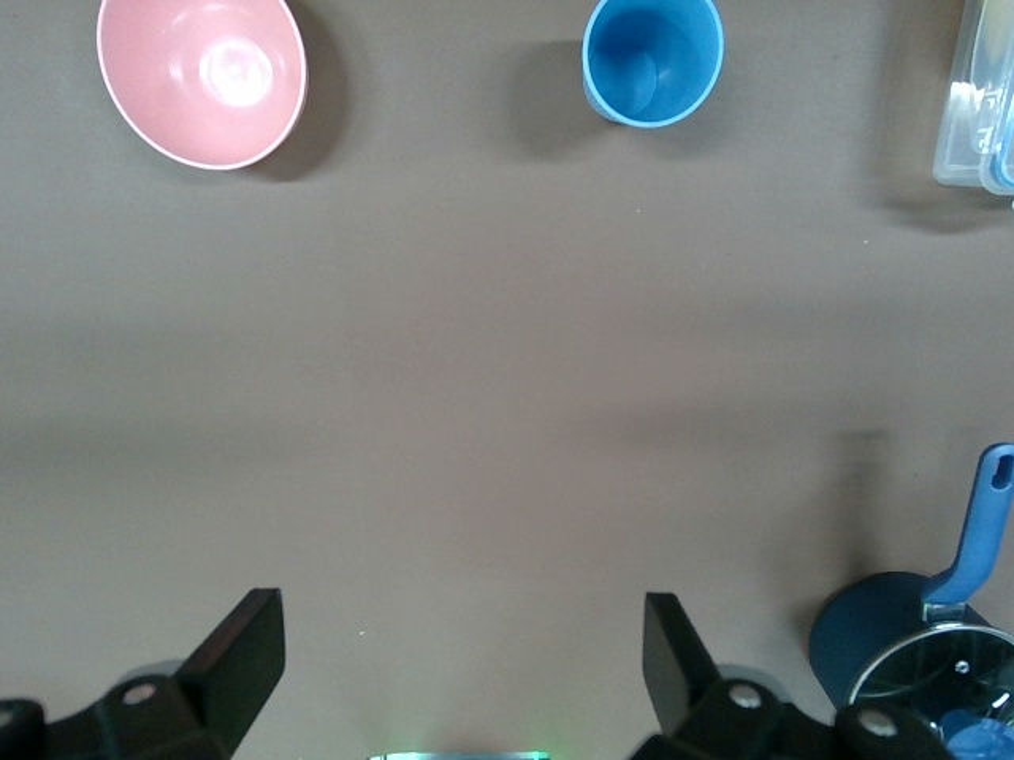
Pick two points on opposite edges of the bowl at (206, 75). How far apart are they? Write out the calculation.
Physical size ≈ 13.5 cm
Edge pixels: (106, 84), (306, 84)
Apparent size = 306 - 106 = 200 px
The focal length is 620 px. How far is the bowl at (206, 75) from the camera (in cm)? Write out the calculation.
Distance = focal length · physical size / apparent size = 620 · 13.5 / 200 = 41.9 cm
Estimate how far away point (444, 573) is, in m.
0.59
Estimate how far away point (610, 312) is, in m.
0.51
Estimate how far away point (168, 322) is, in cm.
51.1
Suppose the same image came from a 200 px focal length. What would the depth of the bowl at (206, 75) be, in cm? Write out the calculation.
Distance = focal length · physical size / apparent size = 200 · 13.5 / 200 = 13.5 cm
